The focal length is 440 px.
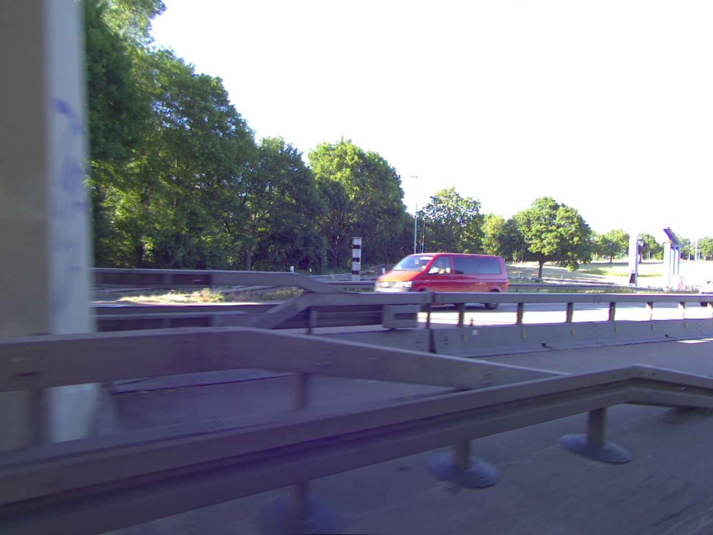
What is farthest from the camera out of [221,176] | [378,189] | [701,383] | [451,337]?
[378,189]

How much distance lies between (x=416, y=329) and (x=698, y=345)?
6.29 m

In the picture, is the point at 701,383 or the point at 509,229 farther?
the point at 509,229

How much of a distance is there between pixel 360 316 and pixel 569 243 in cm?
7533

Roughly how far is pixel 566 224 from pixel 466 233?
15.4m

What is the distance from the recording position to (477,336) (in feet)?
23.0

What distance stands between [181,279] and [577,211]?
7897cm

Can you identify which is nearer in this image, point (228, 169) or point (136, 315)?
point (136, 315)

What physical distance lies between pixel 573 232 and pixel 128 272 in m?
77.8

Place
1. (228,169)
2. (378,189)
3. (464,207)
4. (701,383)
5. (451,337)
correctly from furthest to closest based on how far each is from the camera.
1. (464,207)
2. (378,189)
3. (228,169)
4. (451,337)
5. (701,383)

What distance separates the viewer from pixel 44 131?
267cm

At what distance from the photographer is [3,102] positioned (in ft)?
8.17

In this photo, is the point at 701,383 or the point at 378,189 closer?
the point at 701,383

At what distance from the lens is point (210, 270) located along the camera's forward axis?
4.80m

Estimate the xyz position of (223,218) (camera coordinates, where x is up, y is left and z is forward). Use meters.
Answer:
(4.05, 11.50, 37.22)

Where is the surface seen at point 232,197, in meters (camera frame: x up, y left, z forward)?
(4.55, 8.46, 29.48)

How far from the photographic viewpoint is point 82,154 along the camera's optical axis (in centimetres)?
2107

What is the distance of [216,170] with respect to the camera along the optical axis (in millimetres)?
27092

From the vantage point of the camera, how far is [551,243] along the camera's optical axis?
234ft

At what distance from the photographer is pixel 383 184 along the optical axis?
5357 cm

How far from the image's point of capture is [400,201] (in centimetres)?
5569

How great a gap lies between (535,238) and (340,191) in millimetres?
40569

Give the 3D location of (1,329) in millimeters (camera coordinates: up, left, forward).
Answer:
(-349, 2096, 2488)
